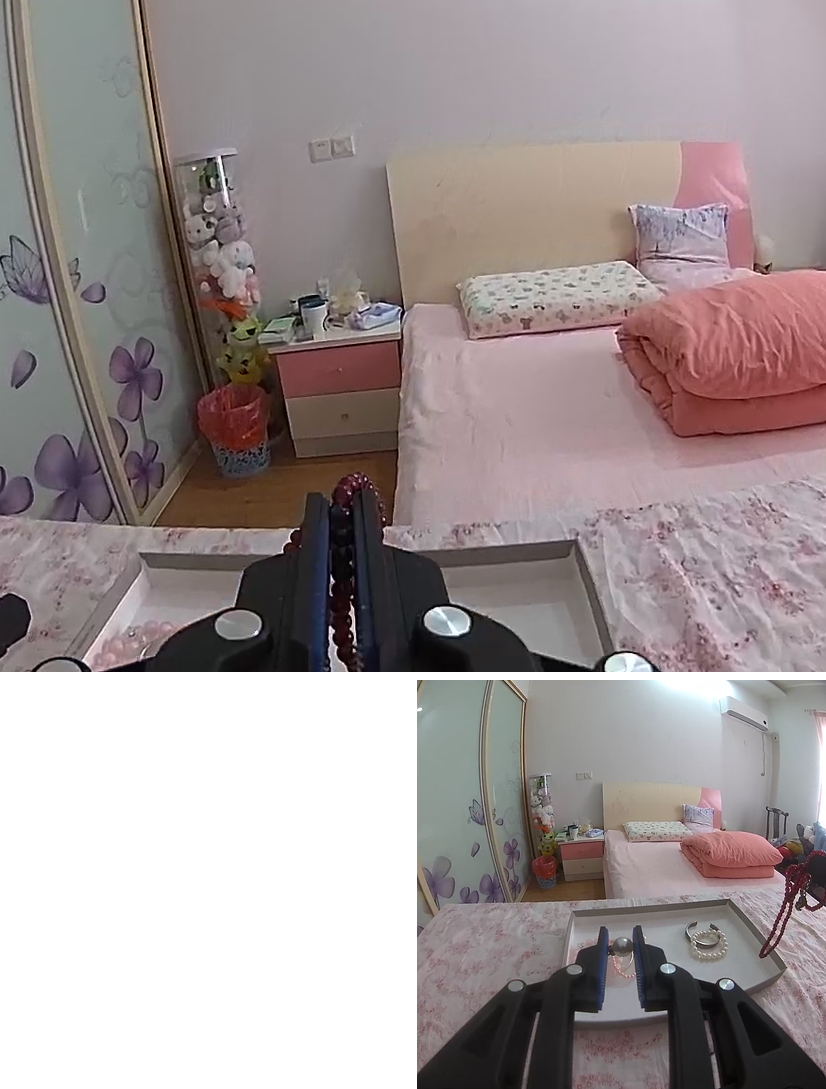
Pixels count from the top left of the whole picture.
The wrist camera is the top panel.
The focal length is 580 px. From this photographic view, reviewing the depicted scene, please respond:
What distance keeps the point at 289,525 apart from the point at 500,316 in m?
0.930

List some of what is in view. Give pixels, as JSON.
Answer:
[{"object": "red bead necklace", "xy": [343, 657]}]

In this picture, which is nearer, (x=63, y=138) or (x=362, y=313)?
(x=63, y=138)

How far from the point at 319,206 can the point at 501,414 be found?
126.6cm

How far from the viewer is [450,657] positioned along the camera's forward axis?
0.071 meters

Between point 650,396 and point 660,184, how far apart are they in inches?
45.45

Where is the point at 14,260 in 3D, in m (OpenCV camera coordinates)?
(-1.027, -0.211, 1.253)

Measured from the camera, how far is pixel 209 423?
1980 mm

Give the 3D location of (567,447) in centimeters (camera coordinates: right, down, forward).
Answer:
(32.0, 22.4, 115.7)

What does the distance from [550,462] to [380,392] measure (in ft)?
3.305

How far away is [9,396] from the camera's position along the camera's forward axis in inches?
46.61

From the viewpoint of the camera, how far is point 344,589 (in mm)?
112

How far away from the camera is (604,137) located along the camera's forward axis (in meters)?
2.138

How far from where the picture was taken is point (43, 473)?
50.36 inches

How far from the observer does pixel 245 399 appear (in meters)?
2.089

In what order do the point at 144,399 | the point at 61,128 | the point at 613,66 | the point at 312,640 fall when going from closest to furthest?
the point at 312,640 < the point at 61,128 < the point at 144,399 < the point at 613,66

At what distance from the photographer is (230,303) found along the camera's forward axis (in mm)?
2144

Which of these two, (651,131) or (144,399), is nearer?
(144,399)
